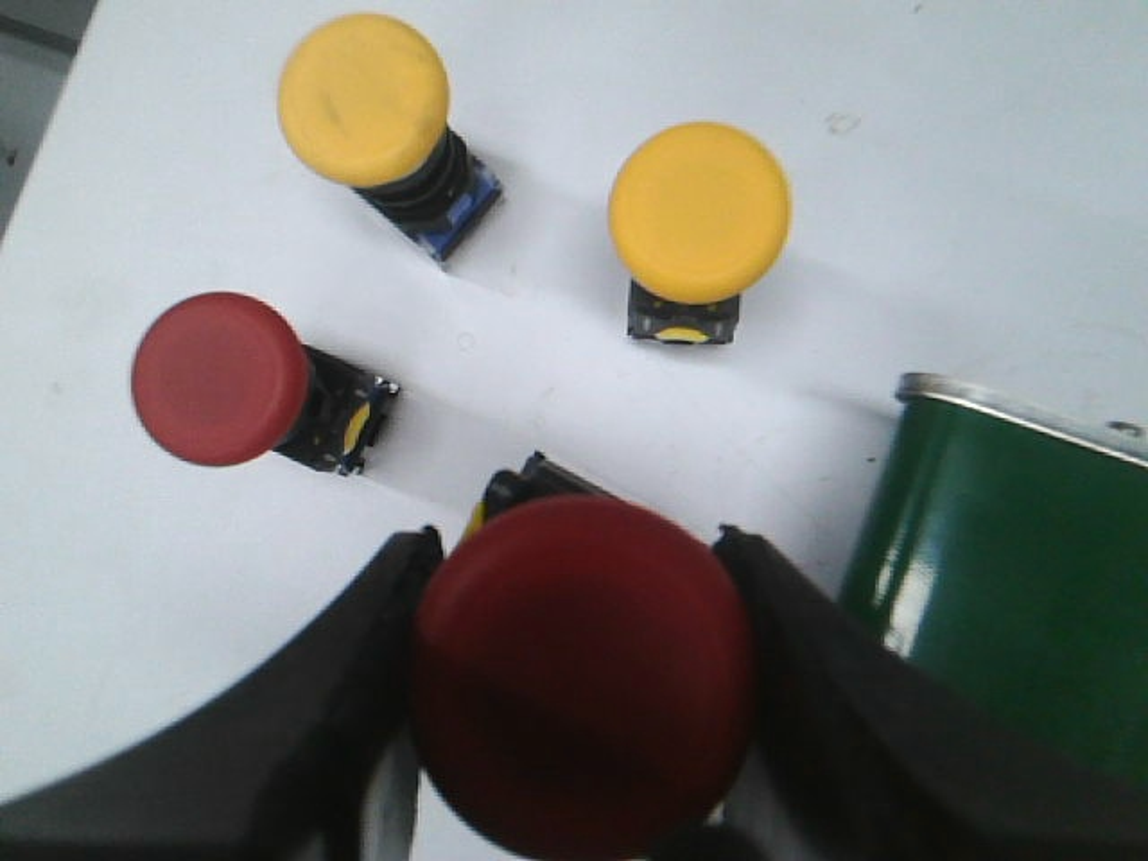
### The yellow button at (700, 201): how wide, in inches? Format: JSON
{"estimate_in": 1.5}

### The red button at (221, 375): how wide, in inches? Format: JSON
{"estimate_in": 1.5}

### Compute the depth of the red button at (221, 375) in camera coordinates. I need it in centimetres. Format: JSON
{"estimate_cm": 19.0}

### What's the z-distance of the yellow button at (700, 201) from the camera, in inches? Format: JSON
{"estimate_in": 7.3}

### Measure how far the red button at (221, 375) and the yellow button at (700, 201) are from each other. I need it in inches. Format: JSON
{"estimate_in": 4.3}

